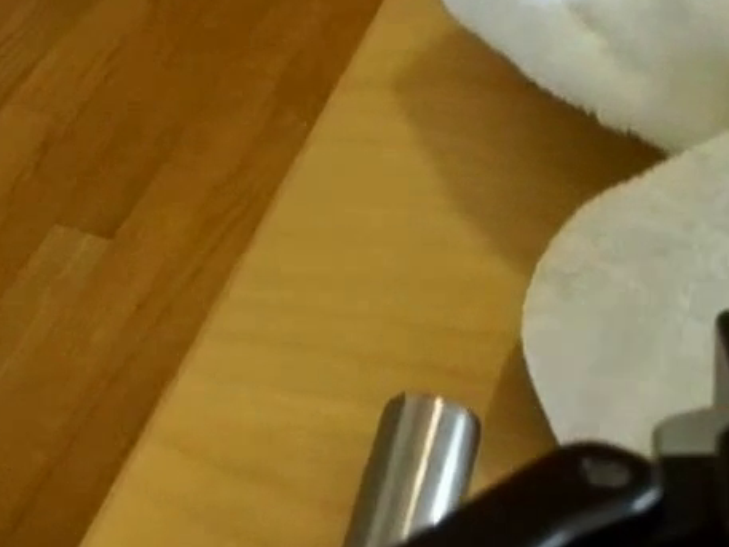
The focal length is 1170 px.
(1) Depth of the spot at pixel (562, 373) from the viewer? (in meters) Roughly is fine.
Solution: Approximately 0.25 m.
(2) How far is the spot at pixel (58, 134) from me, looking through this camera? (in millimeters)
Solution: Approximately 1241 mm.
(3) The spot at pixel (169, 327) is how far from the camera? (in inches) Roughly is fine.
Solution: Approximately 44 in.
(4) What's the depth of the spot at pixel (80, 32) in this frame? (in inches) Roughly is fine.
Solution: Approximately 52 in.
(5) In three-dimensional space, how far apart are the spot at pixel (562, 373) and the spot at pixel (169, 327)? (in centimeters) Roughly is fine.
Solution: Approximately 90 cm.
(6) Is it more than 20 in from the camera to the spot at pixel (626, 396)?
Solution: No.
